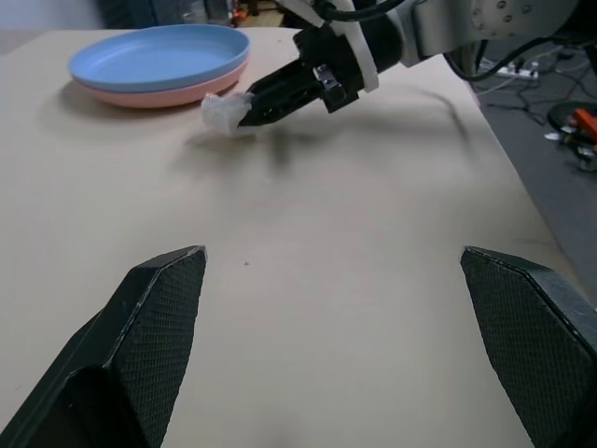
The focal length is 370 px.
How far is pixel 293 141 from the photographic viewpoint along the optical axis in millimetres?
319

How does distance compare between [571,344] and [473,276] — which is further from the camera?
[473,276]

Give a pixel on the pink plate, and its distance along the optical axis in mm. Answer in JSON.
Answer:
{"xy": [141, 96], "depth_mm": 342}

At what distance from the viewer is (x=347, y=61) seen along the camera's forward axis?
0.271 m

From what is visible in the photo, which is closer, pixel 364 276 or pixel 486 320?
pixel 486 320

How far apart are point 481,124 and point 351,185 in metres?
0.156

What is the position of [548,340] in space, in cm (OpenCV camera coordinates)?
(4.5, 2.1, 6.6)

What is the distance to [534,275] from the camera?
0.244 feet

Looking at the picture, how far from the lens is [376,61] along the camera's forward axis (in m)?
0.282

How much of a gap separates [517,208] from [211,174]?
0.735ft

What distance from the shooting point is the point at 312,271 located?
0.215 metres

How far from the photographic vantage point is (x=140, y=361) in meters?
0.065

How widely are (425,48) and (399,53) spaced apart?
23mm

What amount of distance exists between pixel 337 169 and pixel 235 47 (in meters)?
0.252

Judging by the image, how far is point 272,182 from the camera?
279 millimetres

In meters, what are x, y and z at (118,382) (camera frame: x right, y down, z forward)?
(-0.029, 0.025, 0.058)

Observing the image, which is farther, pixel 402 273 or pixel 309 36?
pixel 309 36

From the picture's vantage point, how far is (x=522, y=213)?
24.9 centimetres
